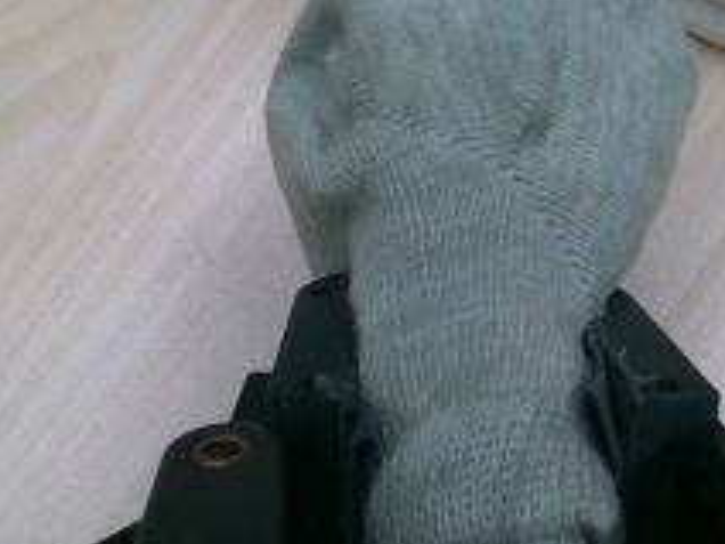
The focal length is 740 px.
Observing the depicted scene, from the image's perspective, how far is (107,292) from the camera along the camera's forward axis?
0.513 feet

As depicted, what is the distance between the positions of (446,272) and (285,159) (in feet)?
0.12

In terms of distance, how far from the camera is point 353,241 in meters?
0.10

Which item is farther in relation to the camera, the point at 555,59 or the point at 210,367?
the point at 210,367

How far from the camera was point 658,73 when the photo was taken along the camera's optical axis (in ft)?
0.32

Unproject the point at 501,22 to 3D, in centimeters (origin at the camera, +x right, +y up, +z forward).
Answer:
(1.8, 3.2, 9.5)

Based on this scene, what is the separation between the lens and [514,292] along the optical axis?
0.09 m

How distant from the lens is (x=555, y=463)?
0.08 metres

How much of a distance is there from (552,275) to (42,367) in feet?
0.36

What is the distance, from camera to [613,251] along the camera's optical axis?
0.10m

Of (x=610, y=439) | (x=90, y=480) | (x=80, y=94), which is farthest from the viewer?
(x=80, y=94)

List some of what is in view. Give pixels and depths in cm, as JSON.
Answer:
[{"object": "grey-green knit sock", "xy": [490, 213], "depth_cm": 9.1}]

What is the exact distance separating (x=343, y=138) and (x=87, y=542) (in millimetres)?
95

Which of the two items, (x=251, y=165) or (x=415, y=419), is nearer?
(x=415, y=419)

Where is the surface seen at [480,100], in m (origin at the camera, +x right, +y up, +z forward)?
(0.015, 0.022, 0.095)

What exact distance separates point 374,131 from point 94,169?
90 millimetres

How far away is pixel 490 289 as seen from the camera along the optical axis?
8.7 cm

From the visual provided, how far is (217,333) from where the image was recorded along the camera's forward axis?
15.2 centimetres
